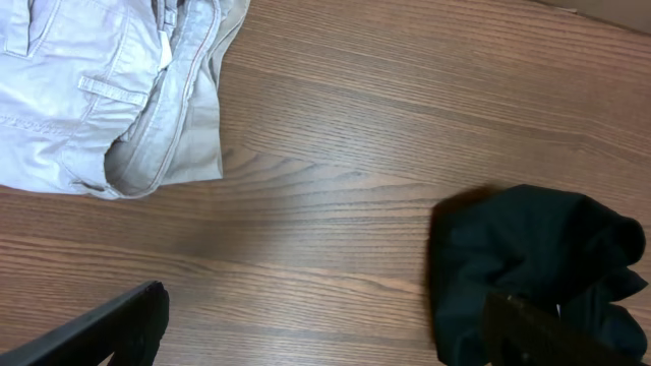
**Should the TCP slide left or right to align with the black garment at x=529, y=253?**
Right.

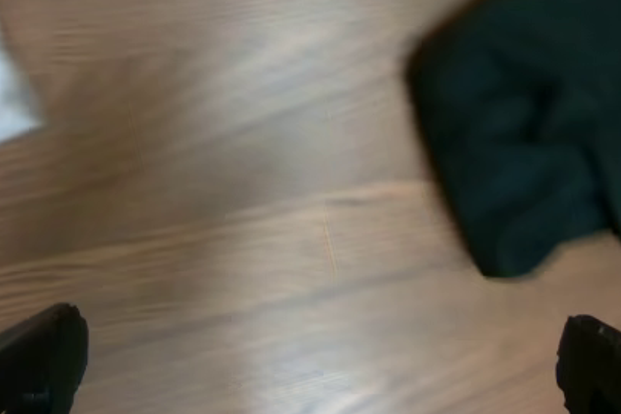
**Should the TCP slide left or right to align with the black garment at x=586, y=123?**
Right.

